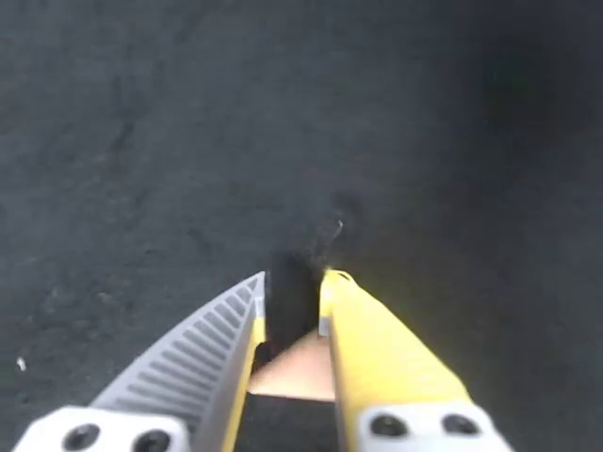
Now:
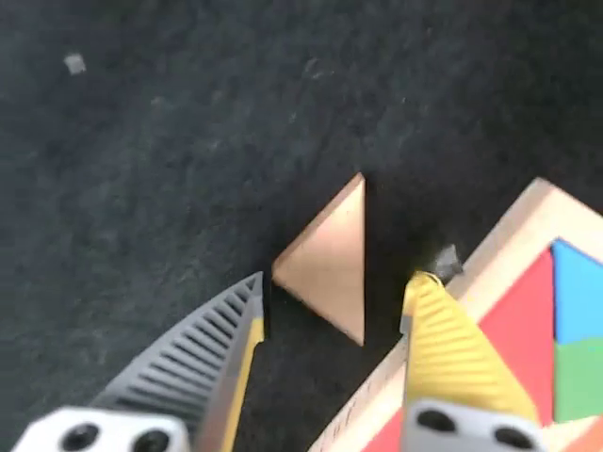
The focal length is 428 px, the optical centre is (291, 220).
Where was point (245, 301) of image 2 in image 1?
on the gripper
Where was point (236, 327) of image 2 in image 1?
on the gripper
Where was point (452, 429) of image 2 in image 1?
on the gripper
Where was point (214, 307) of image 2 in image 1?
on the gripper
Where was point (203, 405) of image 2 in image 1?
on the gripper
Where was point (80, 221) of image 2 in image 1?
out of view
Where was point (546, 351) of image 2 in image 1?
out of view
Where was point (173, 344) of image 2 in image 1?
on the gripper
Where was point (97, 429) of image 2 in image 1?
on the gripper
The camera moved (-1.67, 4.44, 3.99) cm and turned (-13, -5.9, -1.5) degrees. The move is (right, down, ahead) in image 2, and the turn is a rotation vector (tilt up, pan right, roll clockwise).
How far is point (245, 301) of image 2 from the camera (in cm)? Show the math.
Same point in image 1: it moves with the camera, so can't triangulate
Depth ≈ 11.2 cm
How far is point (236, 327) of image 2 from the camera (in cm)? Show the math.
Same point in image 1: it moves with the camera, so can't triangulate
Depth ≈ 10.2 cm
